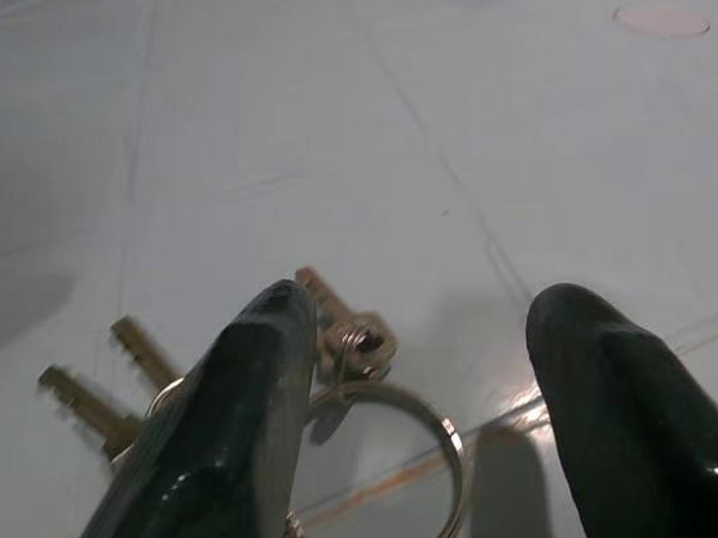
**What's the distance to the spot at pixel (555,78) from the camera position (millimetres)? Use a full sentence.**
As far as I can tell, the spot at pixel (555,78) is 224 millimeters from the camera.

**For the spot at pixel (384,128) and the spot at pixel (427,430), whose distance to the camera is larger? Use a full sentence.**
Comparing the spot at pixel (427,430) and the spot at pixel (384,128), the more distant object is the spot at pixel (384,128).

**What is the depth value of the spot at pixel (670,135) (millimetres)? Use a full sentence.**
Relative to the camera, the spot at pixel (670,135) sits at a depth of 189 millimeters.

